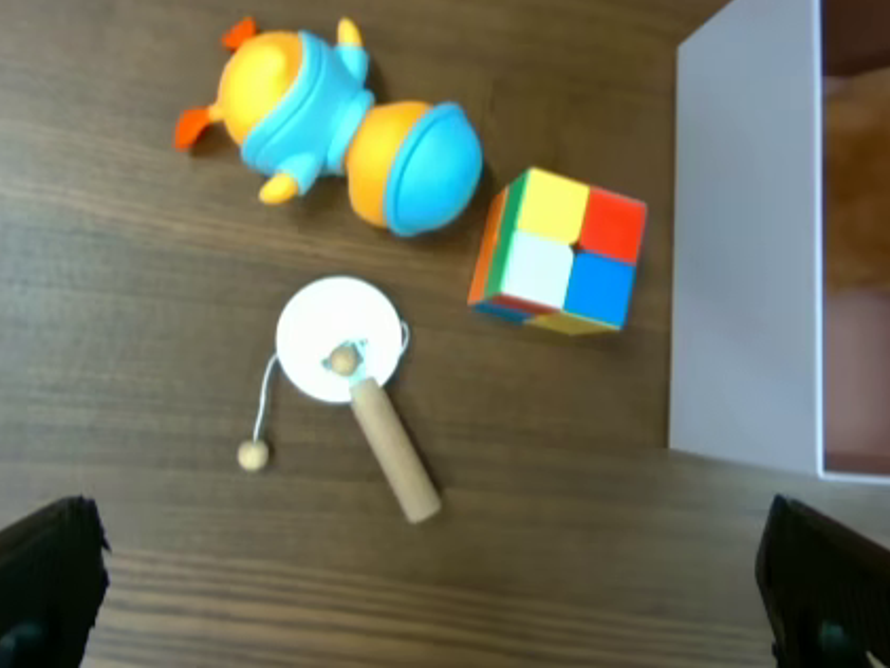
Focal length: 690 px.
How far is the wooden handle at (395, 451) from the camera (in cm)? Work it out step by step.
Physical size ≈ 5.9 cm
Endpoints: (360, 381), (428, 517)
Size in pixels = √((428 - 360)² + (517 - 381)²) = 152 px
Depth = focal length · physical size / size in pixels = 690 · 5.9 / 152 = 26.8 cm
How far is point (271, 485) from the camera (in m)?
0.273
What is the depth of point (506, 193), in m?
0.280
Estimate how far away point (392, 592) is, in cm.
27.6
